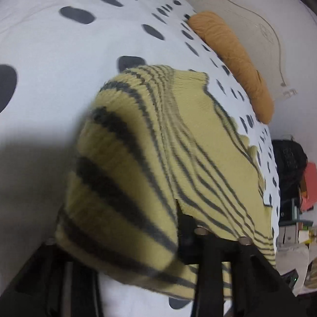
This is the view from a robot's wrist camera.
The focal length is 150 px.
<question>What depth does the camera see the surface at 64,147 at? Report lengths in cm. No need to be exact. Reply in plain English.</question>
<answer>The surface at 64,147 sits about 10 cm away.</answer>
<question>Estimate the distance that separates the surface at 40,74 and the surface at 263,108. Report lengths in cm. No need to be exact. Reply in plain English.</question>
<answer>Roughly 113 cm in a straight line.</answer>
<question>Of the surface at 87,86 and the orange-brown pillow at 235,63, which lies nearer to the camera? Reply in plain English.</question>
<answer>The closer one is the surface at 87,86.</answer>
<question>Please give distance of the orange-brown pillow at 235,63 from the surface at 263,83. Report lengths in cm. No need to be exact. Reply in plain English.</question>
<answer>Straight line: 28 cm.</answer>
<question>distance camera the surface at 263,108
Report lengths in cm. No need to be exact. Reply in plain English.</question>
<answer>80 cm.</answer>
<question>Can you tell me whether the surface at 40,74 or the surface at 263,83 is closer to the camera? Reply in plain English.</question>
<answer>That would be the surface at 40,74.</answer>
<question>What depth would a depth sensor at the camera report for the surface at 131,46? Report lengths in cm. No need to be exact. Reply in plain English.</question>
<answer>It's about 18 cm away.</answer>
